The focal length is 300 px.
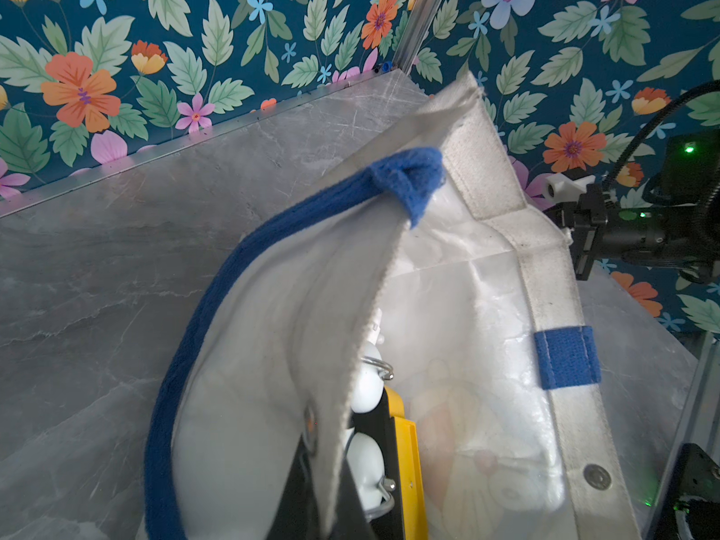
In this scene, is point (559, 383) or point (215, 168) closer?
point (559, 383)

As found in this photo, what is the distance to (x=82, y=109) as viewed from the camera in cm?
31.5

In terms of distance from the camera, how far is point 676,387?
0.51 m

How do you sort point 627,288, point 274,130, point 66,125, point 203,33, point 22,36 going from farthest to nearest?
point 627,288, point 274,130, point 203,33, point 66,125, point 22,36

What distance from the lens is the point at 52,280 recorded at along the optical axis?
0.923 feet

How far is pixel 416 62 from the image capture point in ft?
2.31

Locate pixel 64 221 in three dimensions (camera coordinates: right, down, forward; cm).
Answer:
(-34.2, -5.3, 31.0)

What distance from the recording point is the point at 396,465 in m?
0.21

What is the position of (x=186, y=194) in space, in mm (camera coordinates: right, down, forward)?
(-231, -94, 376)

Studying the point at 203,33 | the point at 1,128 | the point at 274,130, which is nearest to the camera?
the point at 1,128

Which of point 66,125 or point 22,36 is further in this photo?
point 66,125

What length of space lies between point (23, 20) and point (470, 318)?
1.511 feet

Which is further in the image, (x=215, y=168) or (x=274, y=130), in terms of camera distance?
(x=274, y=130)

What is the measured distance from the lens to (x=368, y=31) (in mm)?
564

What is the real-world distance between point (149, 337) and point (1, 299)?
0.15m

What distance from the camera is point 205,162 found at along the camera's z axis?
40.7 centimetres

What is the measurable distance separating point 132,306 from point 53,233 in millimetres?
126

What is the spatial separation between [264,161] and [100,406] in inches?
13.52

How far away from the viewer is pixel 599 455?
0.22m

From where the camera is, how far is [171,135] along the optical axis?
41.3cm

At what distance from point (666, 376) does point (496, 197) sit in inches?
19.55

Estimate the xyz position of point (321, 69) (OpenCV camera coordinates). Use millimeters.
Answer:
(-72, -339, 542)

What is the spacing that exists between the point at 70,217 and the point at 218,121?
0.24 meters
